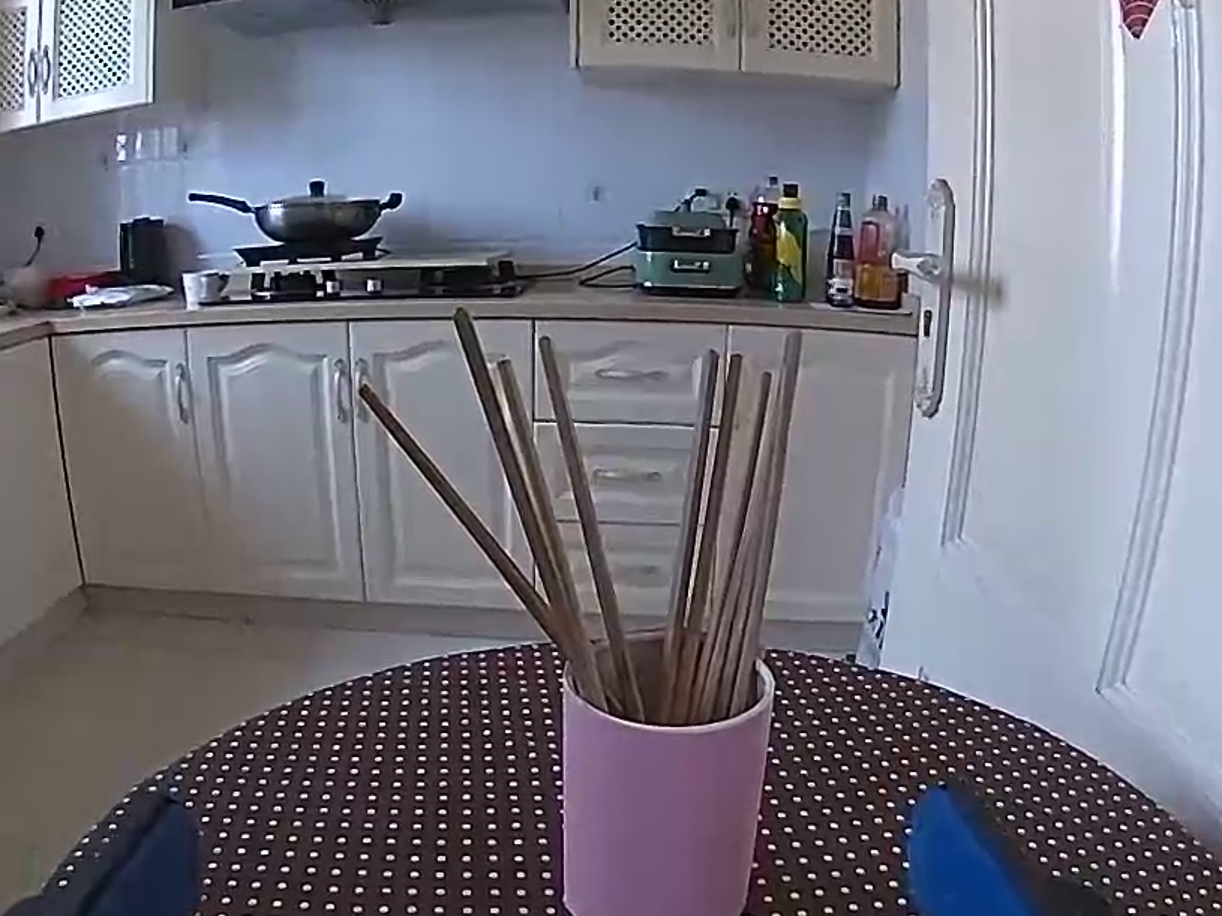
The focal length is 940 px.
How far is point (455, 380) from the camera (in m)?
1.919
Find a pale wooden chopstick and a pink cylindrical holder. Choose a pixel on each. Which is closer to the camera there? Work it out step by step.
Pale wooden chopstick: pixel (628, 685), depth ≈ 36.5 cm
Pink cylindrical holder: pixel (663, 807), depth ≈ 32.3 cm
Comparison: 32.3 < 36.5
Closer: pink cylindrical holder
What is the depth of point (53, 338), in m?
1.954
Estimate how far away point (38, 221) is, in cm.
236.1
